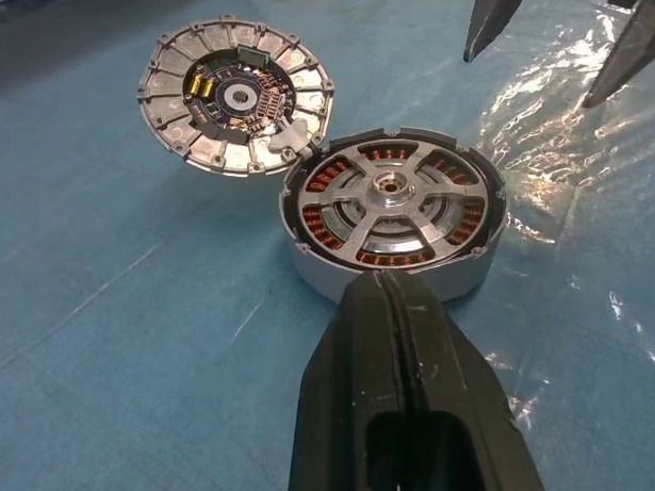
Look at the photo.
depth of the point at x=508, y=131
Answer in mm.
257 mm
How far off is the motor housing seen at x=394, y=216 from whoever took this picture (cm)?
17.0 cm
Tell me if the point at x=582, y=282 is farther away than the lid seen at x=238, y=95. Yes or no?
No
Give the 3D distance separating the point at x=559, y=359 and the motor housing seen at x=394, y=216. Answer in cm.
8.3 cm
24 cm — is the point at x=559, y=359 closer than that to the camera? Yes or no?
Yes
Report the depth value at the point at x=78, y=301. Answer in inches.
7.7 in
